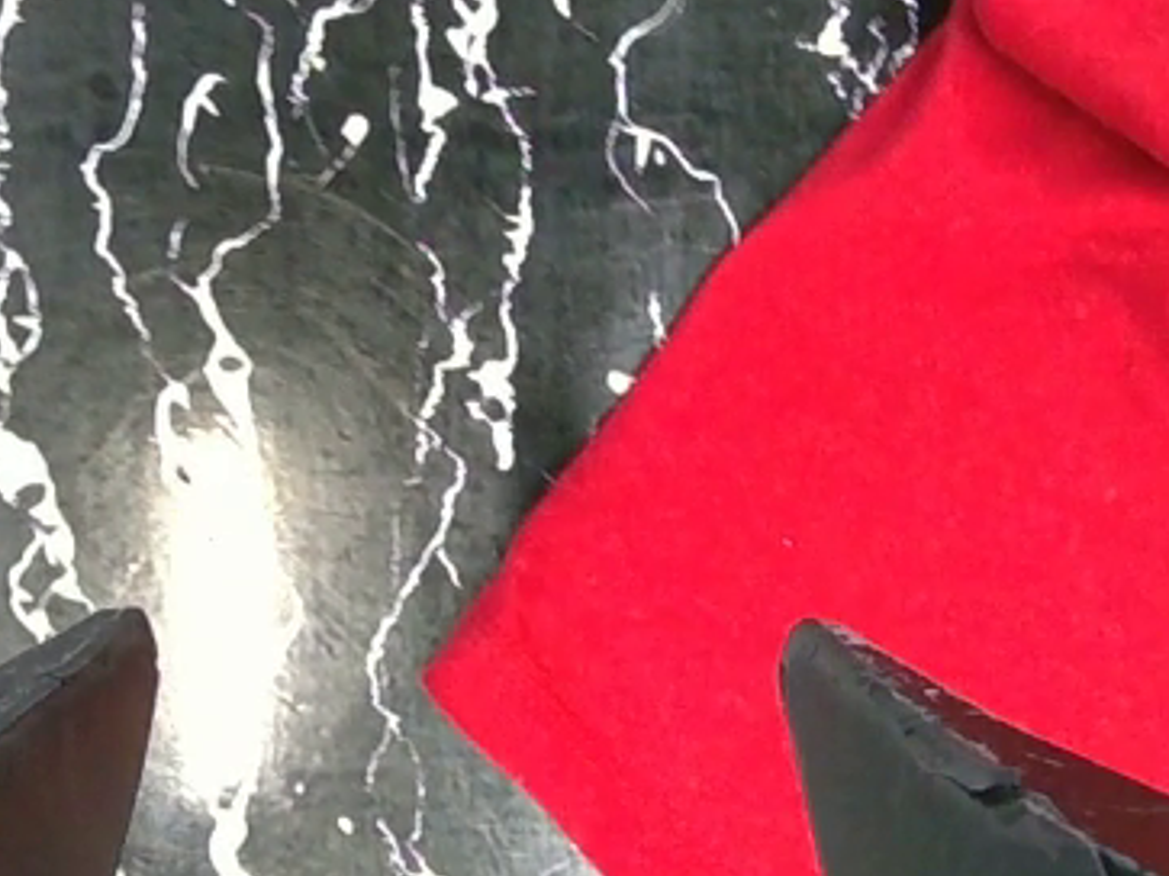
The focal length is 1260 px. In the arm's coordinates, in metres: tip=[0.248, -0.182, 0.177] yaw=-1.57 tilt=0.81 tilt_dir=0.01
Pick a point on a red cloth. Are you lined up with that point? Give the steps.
Red cloth: pixel (1099, 394)
Spot straight below the gripper: (484, 534)
Error right in the picture ≈ 0.146 m
Error up in the picture ≈ 0.036 m
Picture right, in the arm's axes = (cos(yaw), sin(yaw)) = (cos(-1.57), sin(-1.57)) = (0.001, -1.000)
Picture up, in the arm's axes = (-sin(yaw), cos(yaw)) = (1.000, 0.001)
Move = error right × picture right + error up × picture up = 0.146 × (0.001, -1.000) + 0.036 × (1.000, 0.001) = (0.036, -0.146) m
Goal = tip + move = (0.248, -0.182) + (0.036, -0.146) = (0.284, -0.328) m
Length of the move = √(0.036² + (-0.146)²) = 0.150 m
Lined up (within 0.02 m)? 0.150 ≥ 0.02, so no
